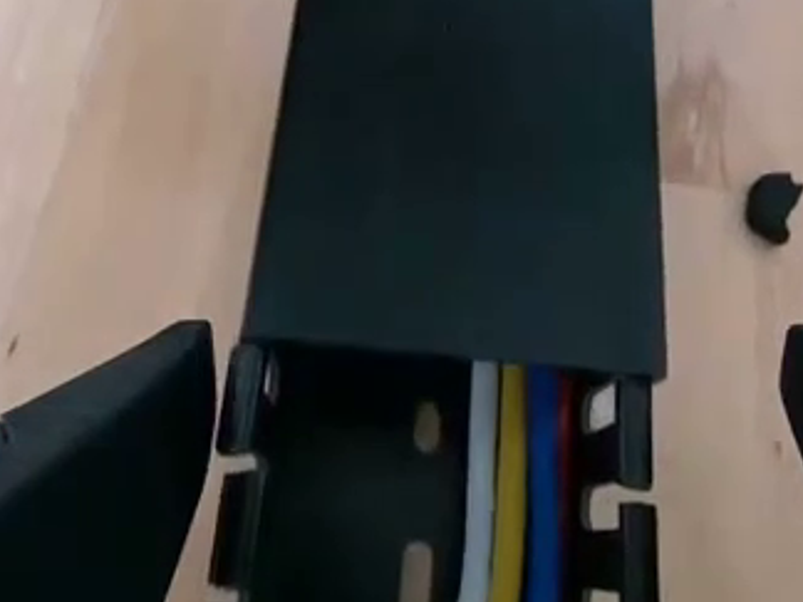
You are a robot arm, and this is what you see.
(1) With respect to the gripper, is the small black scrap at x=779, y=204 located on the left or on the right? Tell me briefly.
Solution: That's right.
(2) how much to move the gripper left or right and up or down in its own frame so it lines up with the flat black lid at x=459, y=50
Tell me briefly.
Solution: Go 0.8 cm to the left and 4.1 cm up.
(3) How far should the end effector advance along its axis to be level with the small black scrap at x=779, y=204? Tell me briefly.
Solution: 5.4 cm more.
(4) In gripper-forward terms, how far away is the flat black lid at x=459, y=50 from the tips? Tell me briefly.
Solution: 1.2 cm forward.
